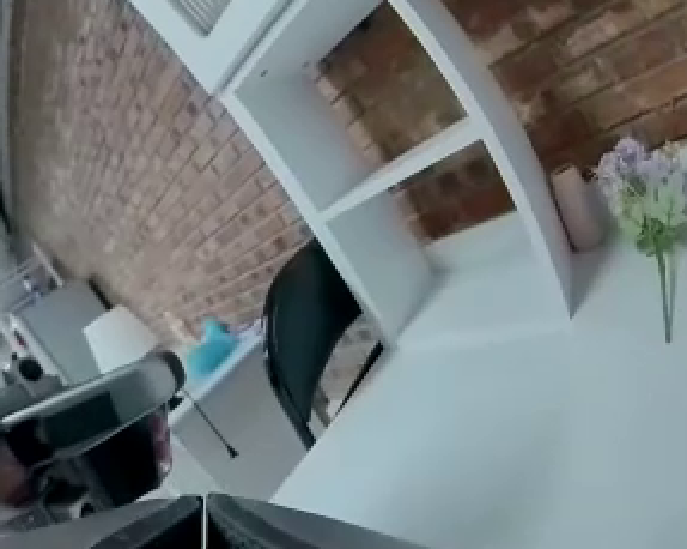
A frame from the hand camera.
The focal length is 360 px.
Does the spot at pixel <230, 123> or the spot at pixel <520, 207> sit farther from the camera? The spot at pixel <230, 123>
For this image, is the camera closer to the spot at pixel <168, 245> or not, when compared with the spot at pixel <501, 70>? Nope
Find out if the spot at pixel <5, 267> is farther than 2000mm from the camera Yep
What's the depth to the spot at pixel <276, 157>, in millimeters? Roughly 547mm
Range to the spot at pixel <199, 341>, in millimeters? Roughly 1641mm
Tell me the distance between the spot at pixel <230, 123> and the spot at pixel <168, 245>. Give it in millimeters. Roughly 667mm
